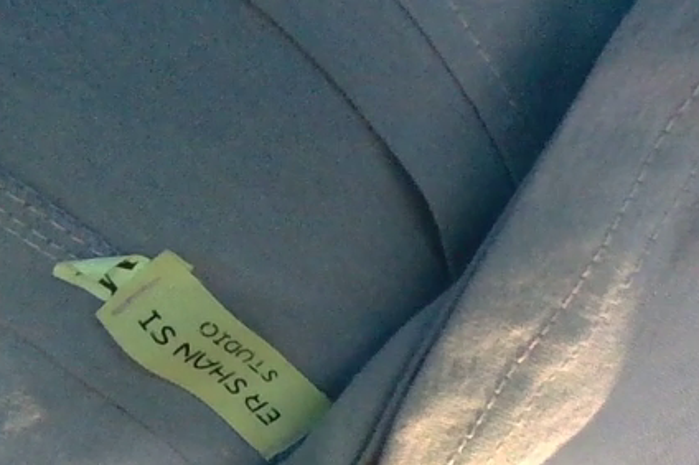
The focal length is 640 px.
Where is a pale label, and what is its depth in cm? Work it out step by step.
Location: (197, 347)
Edges: (157, 374), (223, 305)
Apparent span = √((223 − 157)² + (374 − 305)²) = 95 px
Real span ≈ 1.6 cm
Distance = focal length × real span ÷ apparent span = 640 × 1.6 ÷ 95 = 10.8 cm
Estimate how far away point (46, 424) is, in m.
0.106
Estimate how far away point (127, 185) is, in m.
0.096
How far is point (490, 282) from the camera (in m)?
0.096
